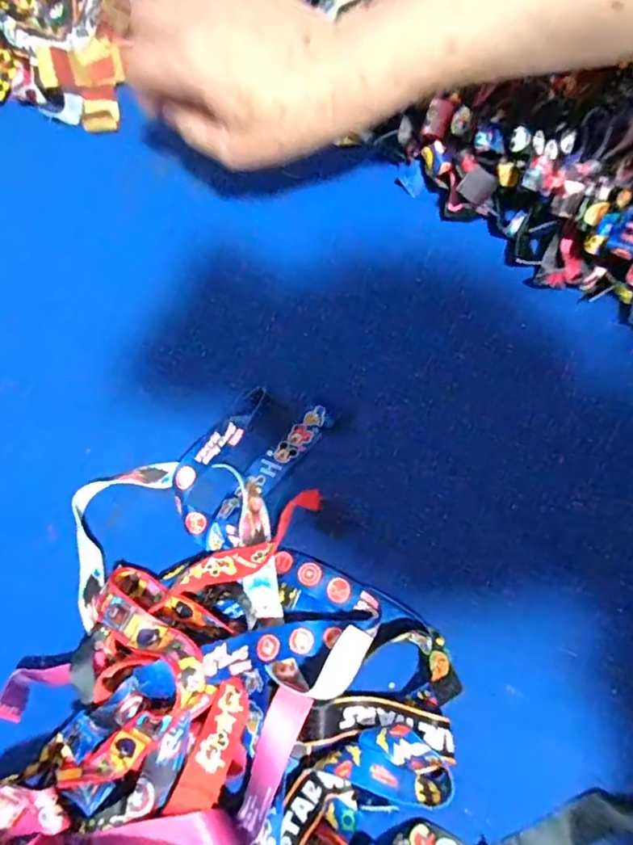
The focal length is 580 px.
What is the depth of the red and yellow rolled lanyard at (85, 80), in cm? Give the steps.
Edge pixels: (94, 37), (93, 133)
Physical span ≈ 7.3 cm
Span in pixels = √((94 − 93)² + (133 − 37)²) = 96 px
Depth = focal length × physical span ÷ span in pixels = 580 × 7.3 ÷ 96 = 44.1 cm
